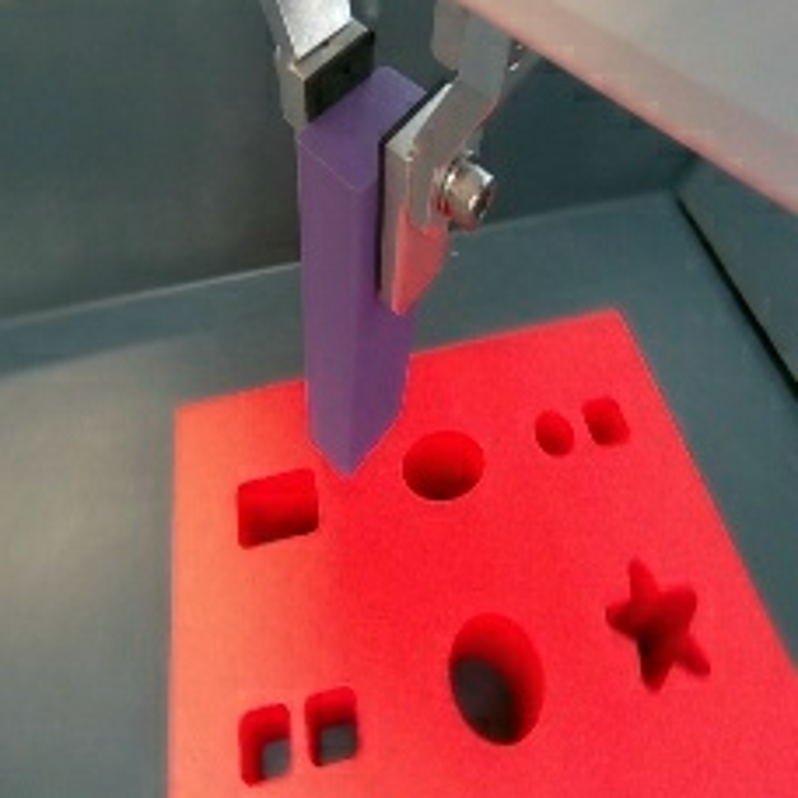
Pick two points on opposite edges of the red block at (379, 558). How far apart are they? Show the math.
Physical span: about 22.9 cm
Endpoints: (176, 558), (736, 558)
Span in pixels = 736 - 176 = 560 px
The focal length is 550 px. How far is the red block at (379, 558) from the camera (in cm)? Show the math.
Depth = focal length * physical span / span in pixels = 550 * 22.9 / 560 = 22.5 cm
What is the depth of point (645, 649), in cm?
23.0
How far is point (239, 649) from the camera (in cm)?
21.2
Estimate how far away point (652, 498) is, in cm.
23.2
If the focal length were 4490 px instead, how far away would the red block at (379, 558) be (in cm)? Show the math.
Depth = focal length * physical span / span in pixels = 4490 * 22.9 / 560 = 183.6 cm
